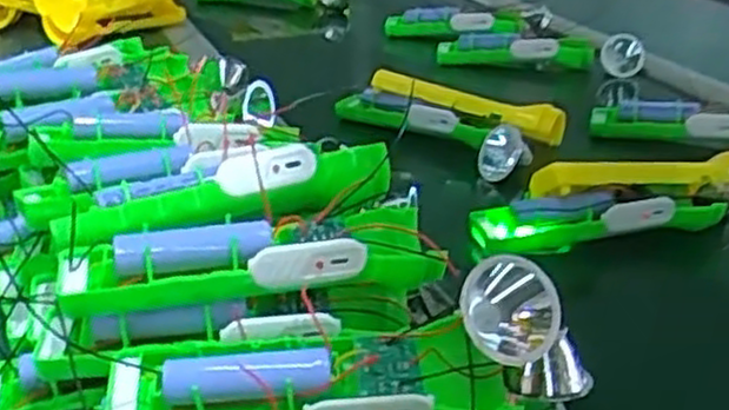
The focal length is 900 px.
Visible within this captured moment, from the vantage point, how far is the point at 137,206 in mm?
434

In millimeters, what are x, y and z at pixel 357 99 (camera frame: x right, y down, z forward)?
(-6, -96, 821)

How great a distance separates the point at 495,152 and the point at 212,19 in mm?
765

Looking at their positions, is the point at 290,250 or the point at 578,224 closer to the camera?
the point at 290,250

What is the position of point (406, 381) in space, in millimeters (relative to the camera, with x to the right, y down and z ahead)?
(17, 73, 370)

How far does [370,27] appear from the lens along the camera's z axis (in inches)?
48.98

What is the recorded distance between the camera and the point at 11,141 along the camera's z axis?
21.88 inches

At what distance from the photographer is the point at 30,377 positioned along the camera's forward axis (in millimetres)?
418

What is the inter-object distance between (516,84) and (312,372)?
2.420ft

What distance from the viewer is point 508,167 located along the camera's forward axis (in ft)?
2.306

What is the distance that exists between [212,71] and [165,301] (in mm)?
476

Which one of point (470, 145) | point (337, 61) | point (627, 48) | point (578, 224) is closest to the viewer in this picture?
point (578, 224)

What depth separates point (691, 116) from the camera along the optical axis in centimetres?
74.7

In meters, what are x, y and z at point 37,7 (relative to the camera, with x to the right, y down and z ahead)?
(-0.393, -0.237, 1.101)

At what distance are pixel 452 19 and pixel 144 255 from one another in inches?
30.15

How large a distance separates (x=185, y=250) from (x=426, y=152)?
1.391 ft

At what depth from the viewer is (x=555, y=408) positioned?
0.381 metres

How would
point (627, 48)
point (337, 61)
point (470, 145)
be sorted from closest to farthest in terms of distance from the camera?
1. point (470, 145)
2. point (627, 48)
3. point (337, 61)

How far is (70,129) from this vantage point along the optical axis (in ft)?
1.737

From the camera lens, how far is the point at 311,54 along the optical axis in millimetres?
1318

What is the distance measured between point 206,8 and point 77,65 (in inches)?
28.86

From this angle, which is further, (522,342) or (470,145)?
(470,145)

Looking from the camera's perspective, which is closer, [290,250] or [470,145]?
[290,250]
